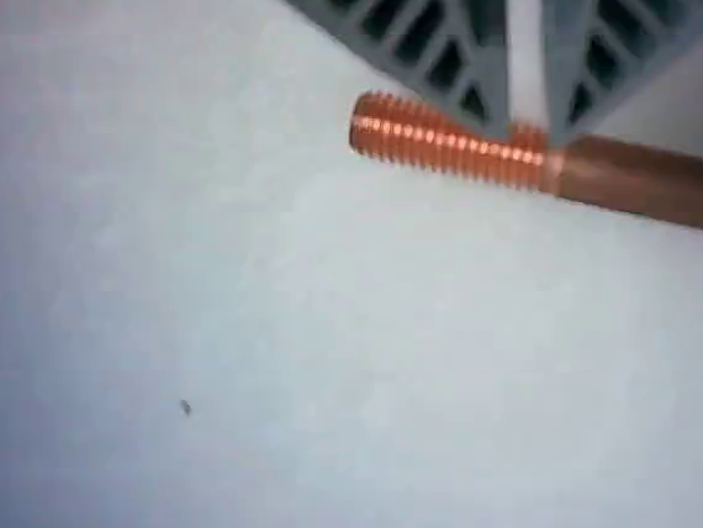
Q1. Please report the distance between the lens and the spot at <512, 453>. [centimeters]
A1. 16.9 centimeters

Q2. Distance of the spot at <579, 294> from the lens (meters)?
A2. 0.190 meters

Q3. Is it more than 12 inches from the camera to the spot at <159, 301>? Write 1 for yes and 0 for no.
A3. 0

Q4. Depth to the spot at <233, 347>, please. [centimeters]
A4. 18.1 centimeters

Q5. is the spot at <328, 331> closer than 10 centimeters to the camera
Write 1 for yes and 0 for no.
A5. 0

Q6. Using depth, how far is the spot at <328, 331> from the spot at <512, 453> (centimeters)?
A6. 6.7 centimeters

